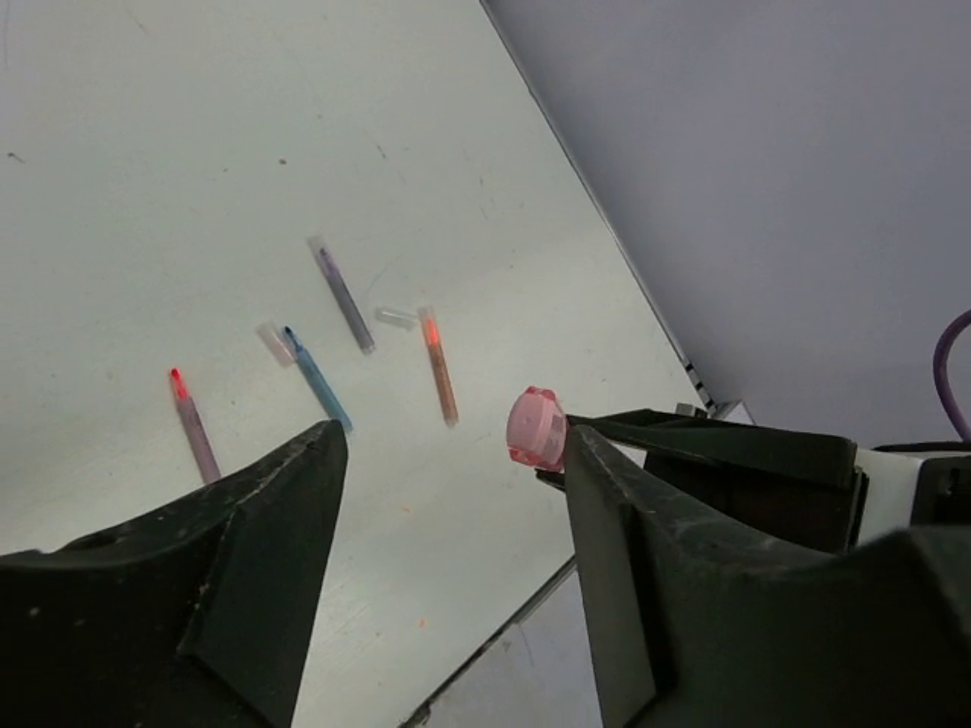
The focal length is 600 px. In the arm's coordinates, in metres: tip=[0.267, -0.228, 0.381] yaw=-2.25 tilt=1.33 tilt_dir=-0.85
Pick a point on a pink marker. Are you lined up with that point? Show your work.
Pink marker: at (537, 420)
Spot straight below the gripper: (194, 550)
Offset right in the image ≈ 0.046 m
Offset up in the image ≈ 0.018 m
Image right, in the arm's axes = (cos(yaw), sin(yaw)) = (cos(-2.25), sin(-2.25)) = (-0.628, -0.778)
Image up, in the arm's axes = (-sin(yaw), cos(yaw)) = (0.778, -0.628)
Move = offset right · image right + offset up · image up = 0.046 · (-0.628, -0.778) + 0.018 · (0.778, -0.628) = (-0.015, -0.047) m
Target = tip + move = (0.267, -0.228) + (-0.015, -0.047) = (0.252, -0.275) m
Distance to move = √((-0.015)² + (-0.047)²) = 0.049 m
Lined up (within 0.02 m)? 0.049 ≥ 0.02, so no
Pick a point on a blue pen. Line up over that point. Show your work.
Blue pen: at (311, 372)
Spot straight below the gripper: (194, 550)
Offset right in the image ≈ 0.067 m
Offset up in the image ≈ 0.151 m
Image right, in the arm's axes = (cos(yaw), sin(yaw)) = (cos(-2.25), sin(-2.25)) = (-0.628, -0.778)
Image up, in the arm's axes = (-sin(yaw), cos(yaw)) = (0.778, -0.628)
Move = offset right · image right + offset up · image up = 0.067 · (-0.628, -0.778) + 0.151 · (0.778, -0.628) = (0.075, -0.147) m
Target = tip + move = (0.267, -0.228) + (0.075, -0.147) = (0.342, -0.375) m
Distance to move = √(0.075² + (-0.147)²) = 0.165 m
Already lined up (within 0.02 m)? 0.165 ≥ 0.02, so no
